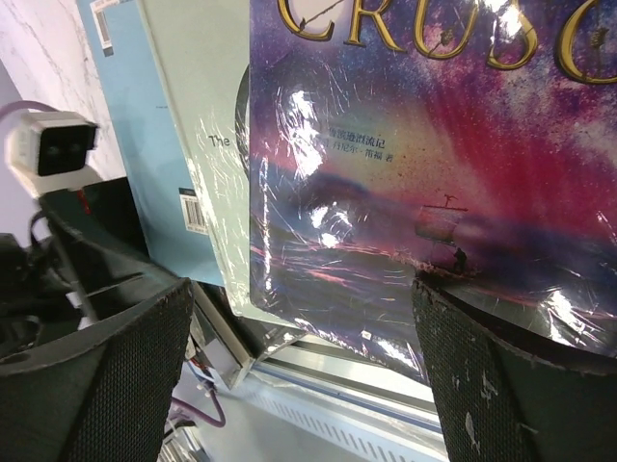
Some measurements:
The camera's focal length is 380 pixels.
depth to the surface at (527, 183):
10 centimeters
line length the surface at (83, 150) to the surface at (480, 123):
30 centimeters
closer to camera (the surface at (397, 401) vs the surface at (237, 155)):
the surface at (237, 155)
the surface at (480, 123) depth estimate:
10 centimeters
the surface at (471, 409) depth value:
9 centimeters
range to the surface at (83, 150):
30 centimeters
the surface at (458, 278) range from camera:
13 centimeters
